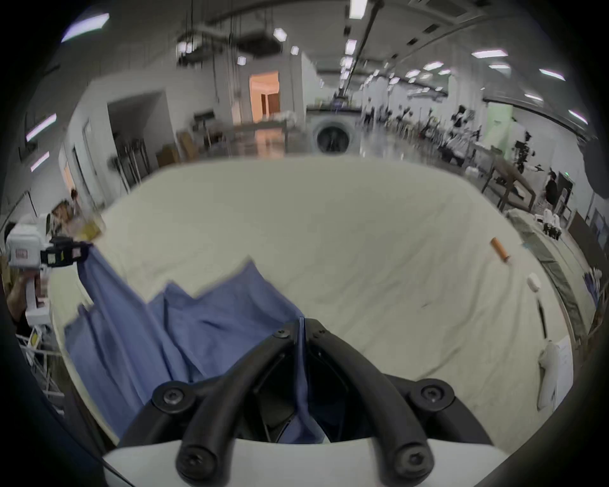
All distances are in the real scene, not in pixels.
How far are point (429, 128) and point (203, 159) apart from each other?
809.3cm

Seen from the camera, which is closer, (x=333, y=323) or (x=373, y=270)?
(x=333, y=323)

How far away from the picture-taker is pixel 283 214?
1.356ft

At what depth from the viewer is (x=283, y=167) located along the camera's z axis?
0.689m

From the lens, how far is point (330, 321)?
221mm

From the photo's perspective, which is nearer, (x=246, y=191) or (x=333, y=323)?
(x=333, y=323)

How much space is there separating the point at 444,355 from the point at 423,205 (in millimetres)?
405

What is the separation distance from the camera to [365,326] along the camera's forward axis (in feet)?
0.693

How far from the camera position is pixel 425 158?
326.4 cm

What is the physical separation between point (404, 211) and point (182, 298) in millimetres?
512

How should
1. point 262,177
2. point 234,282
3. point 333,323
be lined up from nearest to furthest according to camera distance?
point 333,323 → point 234,282 → point 262,177

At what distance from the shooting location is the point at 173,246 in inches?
13.80

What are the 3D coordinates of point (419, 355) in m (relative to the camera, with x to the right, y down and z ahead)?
(0.145, 0.141, 0.168)

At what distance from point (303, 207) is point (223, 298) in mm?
281

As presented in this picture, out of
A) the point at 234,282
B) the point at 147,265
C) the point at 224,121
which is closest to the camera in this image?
the point at 234,282

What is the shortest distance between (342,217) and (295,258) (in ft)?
0.514

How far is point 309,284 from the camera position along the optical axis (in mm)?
267

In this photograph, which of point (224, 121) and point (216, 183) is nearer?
point (216, 183)

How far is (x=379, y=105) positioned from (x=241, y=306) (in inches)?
321.02

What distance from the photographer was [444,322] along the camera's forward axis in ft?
0.634

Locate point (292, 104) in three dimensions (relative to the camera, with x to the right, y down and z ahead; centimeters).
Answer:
(-42.6, -491.2, 509.5)

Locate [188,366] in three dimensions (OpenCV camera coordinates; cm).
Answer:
(-11.6, 12.3, 12.8)

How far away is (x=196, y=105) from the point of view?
397.6 cm
